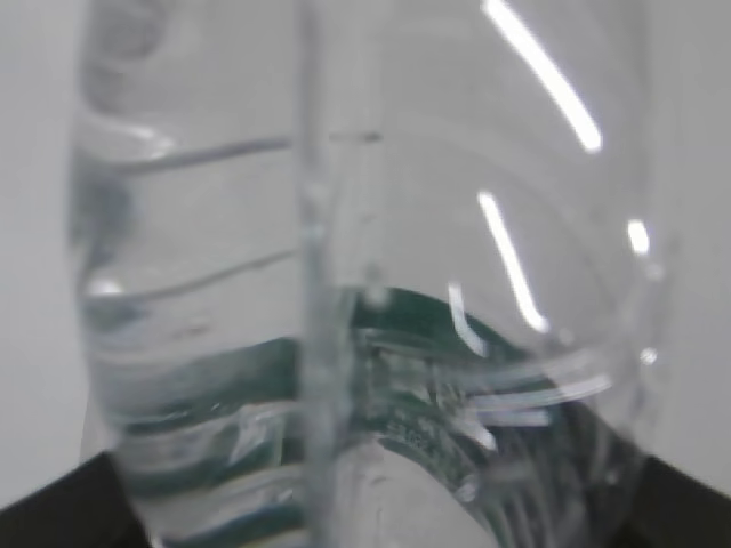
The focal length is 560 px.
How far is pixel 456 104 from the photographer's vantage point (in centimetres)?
36.8

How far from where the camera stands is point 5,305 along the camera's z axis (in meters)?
0.345

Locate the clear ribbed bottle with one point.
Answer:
(366, 228)

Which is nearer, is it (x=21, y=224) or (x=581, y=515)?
(x=581, y=515)

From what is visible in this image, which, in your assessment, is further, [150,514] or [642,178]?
[642,178]

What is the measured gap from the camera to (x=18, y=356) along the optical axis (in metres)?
0.357

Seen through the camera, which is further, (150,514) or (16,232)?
(16,232)

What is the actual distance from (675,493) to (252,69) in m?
0.348

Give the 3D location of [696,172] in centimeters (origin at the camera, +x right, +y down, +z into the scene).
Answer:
(20.8, -5.1, 35.8)

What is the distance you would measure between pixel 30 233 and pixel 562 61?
36.5cm

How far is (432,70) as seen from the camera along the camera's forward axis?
1.198 feet

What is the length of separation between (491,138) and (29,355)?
0.333 meters

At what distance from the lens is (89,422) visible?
441 mm

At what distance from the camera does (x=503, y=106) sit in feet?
1.212

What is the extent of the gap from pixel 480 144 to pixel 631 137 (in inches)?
3.83

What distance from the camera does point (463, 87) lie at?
1.206 ft

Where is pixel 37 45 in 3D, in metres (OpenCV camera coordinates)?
(-0.219, -0.138, 0.373)

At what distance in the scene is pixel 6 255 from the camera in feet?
1.134
